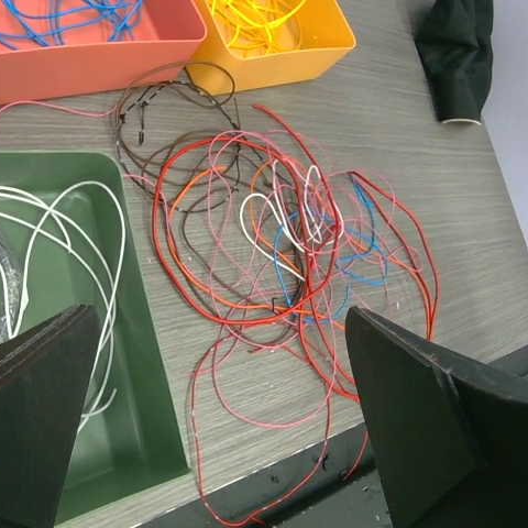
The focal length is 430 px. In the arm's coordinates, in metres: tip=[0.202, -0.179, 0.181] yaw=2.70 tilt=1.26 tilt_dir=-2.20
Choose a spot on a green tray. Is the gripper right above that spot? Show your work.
Green tray: pixel (143, 375)
Spot straight below the gripper: (93, 364)
Gap right in the picture ≈ 0.025 m
Gap up in the picture ≈ -0.008 m
Picture right, in the arm's axes = (cos(yaw), sin(yaw)) = (cos(2.70), sin(2.70)) = (-0.904, 0.427)
Picture up, in the arm's axes = (-sin(yaw), cos(yaw)) = (-0.427, -0.904)
Move = gap right × picture right + gap up × picture up = 0.025 × (-0.904, 0.427) + (-0.008) × (-0.427, -0.904) = (-0.019, 0.018) m
Goal = tip + move = (0.202, -0.179) + (-0.019, 0.018) = (0.183, -0.161) m
Distance to move = √((-0.019)² + 0.018²) = 0.026 m
Lined up (within 0.02 m)? 0.026 ≥ 0.02, so no
